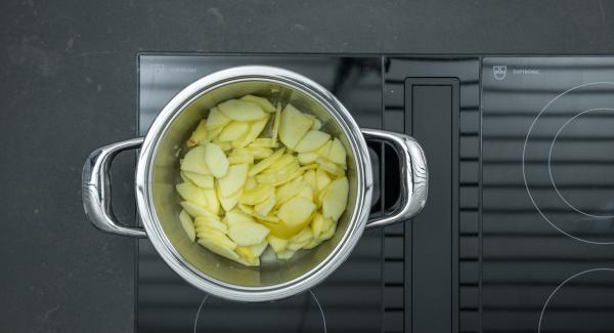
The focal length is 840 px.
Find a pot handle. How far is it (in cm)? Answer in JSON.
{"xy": [407, 176], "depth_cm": 89.0}
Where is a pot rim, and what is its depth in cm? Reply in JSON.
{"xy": [291, 84], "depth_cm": 87.9}
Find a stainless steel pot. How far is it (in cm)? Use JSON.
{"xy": [168, 176], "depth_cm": 92.4}
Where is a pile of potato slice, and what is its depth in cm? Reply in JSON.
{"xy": [260, 181], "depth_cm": 94.7}
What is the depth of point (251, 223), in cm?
93.2
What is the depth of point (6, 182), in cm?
100.8
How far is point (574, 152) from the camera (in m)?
0.993
